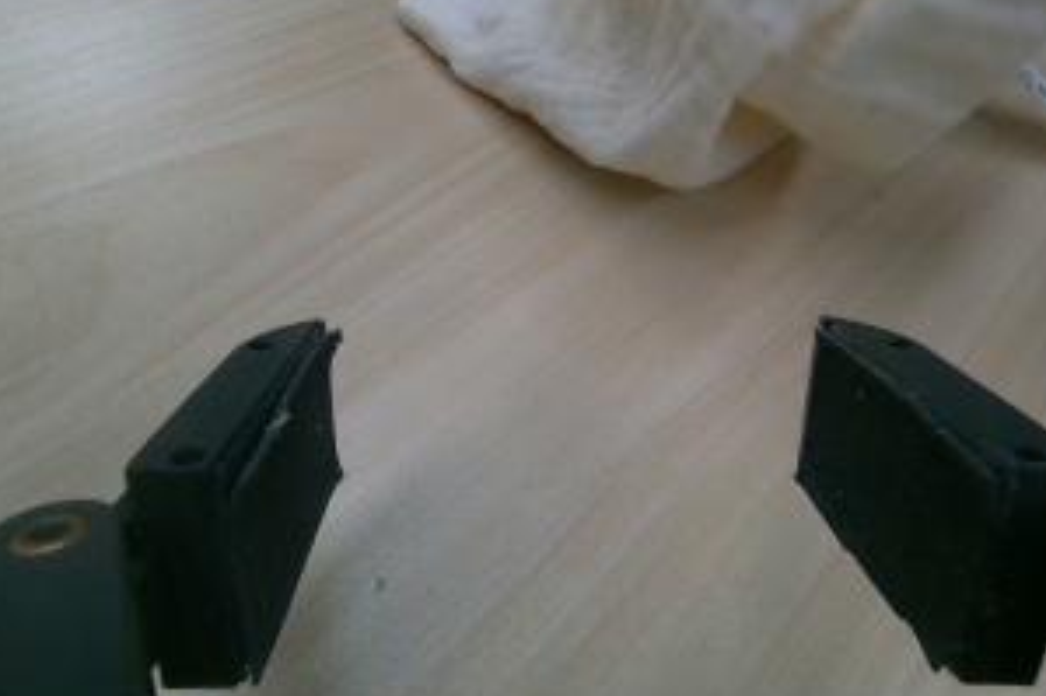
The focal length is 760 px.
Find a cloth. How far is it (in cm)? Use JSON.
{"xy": [701, 43], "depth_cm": 16.0}
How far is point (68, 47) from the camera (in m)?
0.185
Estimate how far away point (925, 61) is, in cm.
15.8
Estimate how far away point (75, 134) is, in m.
0.168
